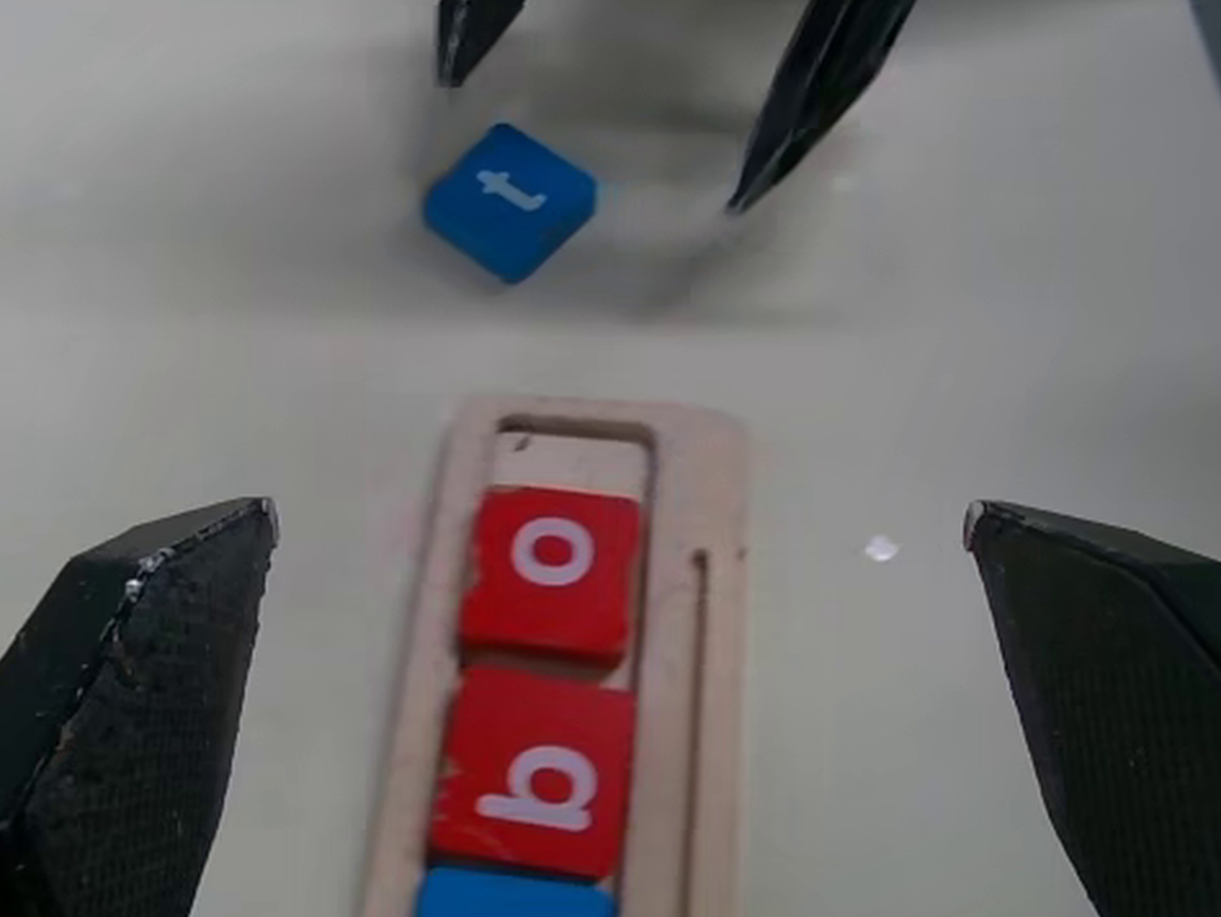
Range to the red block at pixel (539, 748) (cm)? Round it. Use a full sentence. The distance between the lens and the red block at pixel (539, 748) is 17 cm.
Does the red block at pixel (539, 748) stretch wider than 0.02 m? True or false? True
